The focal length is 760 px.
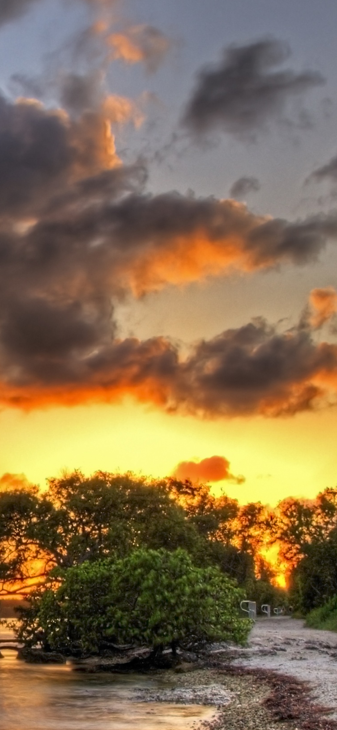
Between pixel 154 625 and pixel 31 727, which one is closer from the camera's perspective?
pixel 31 727

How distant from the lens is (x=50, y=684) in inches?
945

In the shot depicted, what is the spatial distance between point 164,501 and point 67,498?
17.0 feet

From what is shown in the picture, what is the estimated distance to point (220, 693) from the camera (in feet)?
63.0

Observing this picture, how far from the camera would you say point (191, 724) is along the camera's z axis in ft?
48.2

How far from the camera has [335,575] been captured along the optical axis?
42258mm

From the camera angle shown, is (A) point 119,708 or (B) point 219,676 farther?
(B) point 219,676

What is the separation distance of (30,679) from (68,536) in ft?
41.6

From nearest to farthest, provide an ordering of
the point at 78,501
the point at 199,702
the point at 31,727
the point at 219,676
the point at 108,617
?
the point at 31,727, the point at 199,702, the point at 219,676, the point at 108,617, the point at 78,501

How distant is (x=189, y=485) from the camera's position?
6267 centimetres

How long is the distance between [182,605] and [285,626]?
1672 centimetres

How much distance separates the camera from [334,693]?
1675 centimetres

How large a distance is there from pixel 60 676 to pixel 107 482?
46.8ft

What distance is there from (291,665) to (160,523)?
17.0 metres

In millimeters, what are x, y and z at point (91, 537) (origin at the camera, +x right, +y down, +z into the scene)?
(-3949, 8985, 38438)

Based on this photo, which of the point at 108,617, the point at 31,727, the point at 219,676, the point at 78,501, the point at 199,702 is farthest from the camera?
the point at 78,501

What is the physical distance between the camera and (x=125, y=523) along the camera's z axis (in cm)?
3836

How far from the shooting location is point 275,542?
64273 mm

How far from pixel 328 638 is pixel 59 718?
58.2 feet

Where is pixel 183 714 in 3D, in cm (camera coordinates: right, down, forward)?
(34, 779, 1620)

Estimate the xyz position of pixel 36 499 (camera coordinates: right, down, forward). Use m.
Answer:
(-6.75, 7.00, 38.53)

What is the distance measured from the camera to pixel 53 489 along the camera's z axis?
40.8 meters
